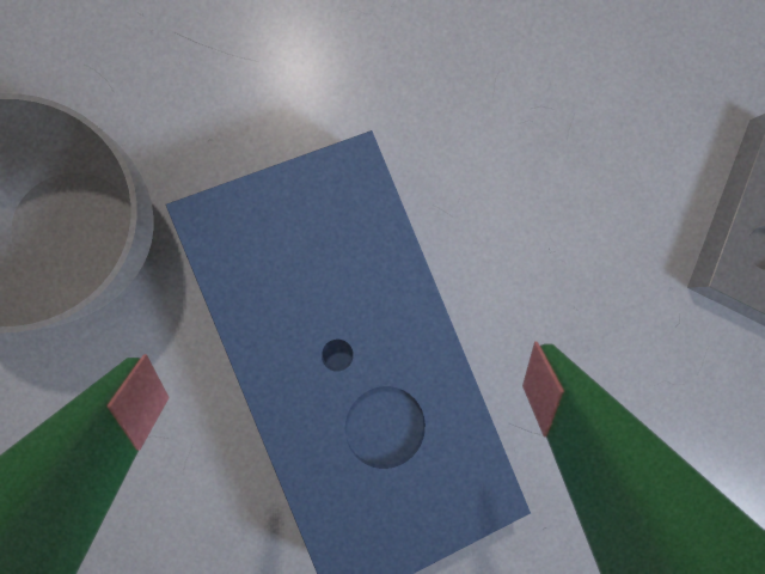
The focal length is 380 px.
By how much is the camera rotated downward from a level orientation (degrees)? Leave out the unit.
83

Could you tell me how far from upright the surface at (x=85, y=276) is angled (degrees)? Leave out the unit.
90

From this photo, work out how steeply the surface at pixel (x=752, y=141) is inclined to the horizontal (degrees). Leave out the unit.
90

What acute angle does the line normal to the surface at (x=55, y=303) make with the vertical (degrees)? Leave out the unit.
50

